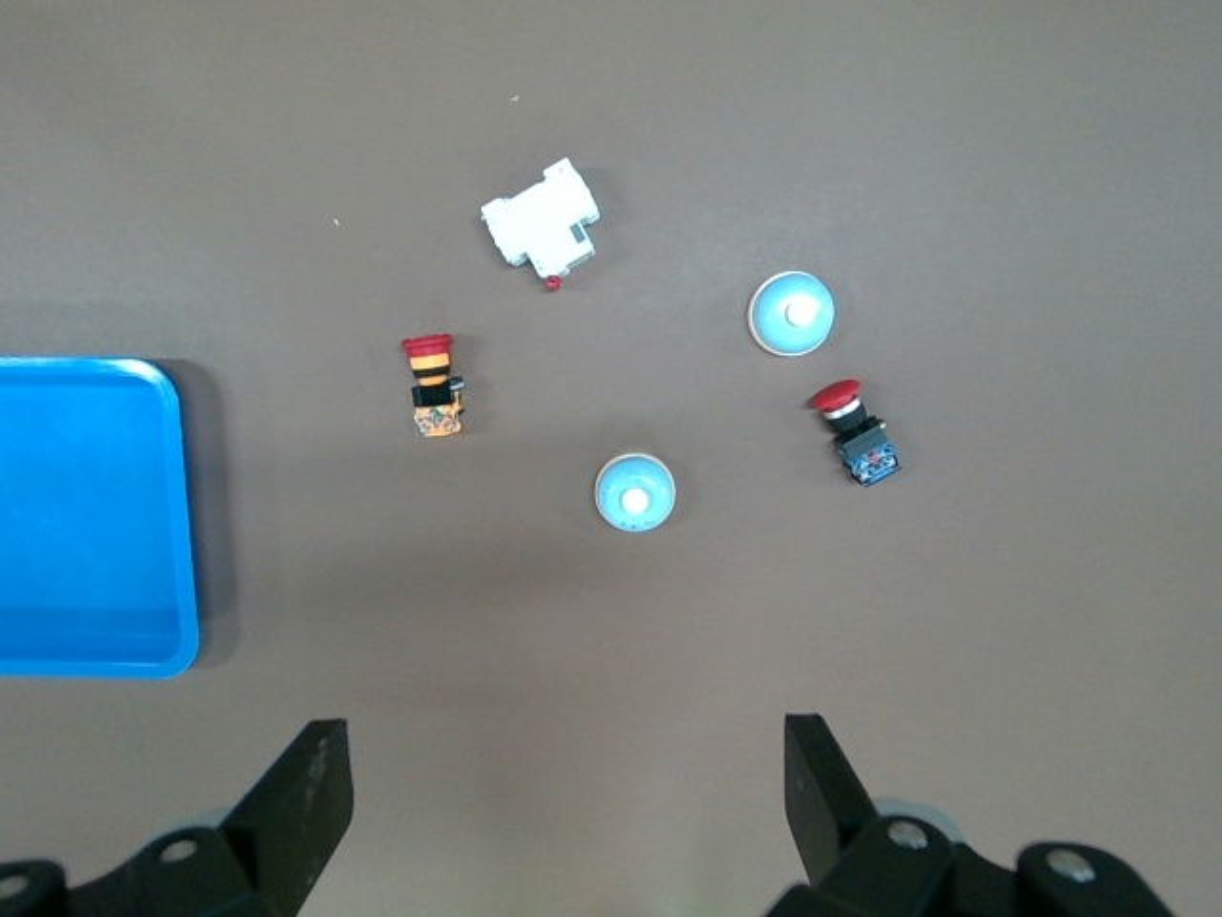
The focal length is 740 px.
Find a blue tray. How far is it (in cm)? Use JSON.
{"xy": [96, 526], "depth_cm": 61.7}
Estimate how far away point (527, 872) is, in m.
0.662
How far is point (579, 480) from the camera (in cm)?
60.1
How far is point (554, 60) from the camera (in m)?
0.549
